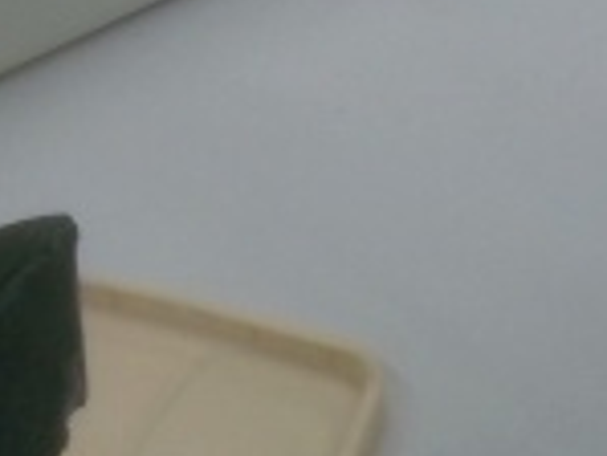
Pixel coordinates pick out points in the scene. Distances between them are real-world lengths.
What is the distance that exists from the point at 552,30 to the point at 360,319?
14.8 centimetres

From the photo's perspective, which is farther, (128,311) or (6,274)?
(128,311)

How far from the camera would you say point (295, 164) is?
0.29 m

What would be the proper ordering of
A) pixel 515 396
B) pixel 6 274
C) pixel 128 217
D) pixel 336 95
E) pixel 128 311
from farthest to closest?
pixel 336 95, pixel 128 217, pixel 128 311, pixel 515 396, pixel 6 274

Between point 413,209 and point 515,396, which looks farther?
point 413,209

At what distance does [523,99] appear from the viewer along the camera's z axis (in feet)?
0.97

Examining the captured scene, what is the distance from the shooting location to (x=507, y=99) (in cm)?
29.8

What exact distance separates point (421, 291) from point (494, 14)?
0.14m

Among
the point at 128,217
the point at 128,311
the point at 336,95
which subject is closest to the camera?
the point at 128,311

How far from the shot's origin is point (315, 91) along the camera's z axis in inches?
12.32

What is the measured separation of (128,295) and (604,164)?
149 mm

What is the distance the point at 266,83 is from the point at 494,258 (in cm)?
11.3

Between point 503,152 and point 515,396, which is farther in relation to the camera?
point 503,152

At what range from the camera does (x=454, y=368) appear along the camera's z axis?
227 mm

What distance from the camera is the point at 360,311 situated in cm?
24.3

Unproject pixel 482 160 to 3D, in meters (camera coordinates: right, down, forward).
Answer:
(0.057, -0.021, 0.279)

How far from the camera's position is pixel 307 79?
1.044ft

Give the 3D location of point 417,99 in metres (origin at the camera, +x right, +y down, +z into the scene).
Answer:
(0.040, -0.044, 0.303)

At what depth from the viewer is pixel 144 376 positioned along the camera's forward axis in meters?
0.23

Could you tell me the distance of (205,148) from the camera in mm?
297

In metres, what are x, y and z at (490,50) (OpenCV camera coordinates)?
(0.068, -0.064, 0.318)

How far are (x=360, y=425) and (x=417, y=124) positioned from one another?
0.12 m
